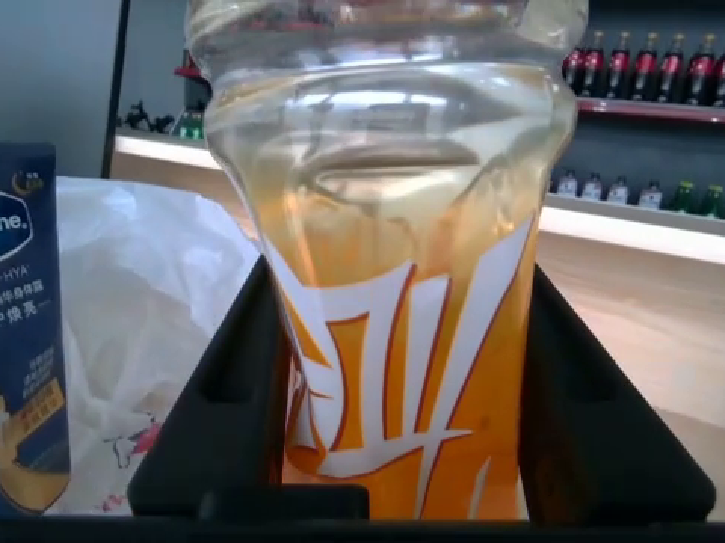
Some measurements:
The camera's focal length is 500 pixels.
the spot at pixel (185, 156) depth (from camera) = 0.51 m
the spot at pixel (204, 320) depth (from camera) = 0.33 m
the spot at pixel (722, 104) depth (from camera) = 1.49 m
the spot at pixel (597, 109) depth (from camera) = 1.61 m
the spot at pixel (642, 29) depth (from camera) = 1.56 m
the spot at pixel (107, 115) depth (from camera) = 0.54 m
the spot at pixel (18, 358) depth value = 0.23 m
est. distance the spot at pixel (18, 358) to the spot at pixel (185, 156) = 0.33 m
